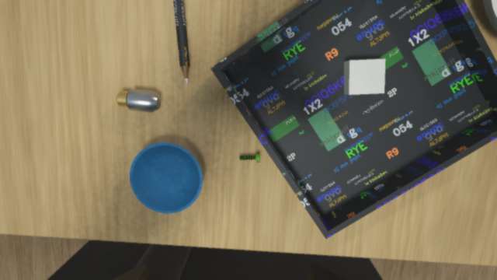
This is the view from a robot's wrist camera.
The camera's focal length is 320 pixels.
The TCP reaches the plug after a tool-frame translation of 4.0 inches left, 2.8 inches up and 7.7 inches forward.
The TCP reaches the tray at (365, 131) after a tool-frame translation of 5.4 inches right, 1.5 inches up and 8.2 inches forward.
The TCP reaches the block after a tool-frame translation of 4.9 inches right, 3.7 inches up and 7.4 inches forward.
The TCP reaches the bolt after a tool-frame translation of 0.5 inches right, 0.3 inches up and 8.2 inches forward.
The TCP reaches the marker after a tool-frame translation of 2.3 inches left, 5.3 inches up and 8.1 inches forward.
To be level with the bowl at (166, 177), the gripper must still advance 8.5 inches.
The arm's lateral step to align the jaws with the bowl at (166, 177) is 3.3 inches left.
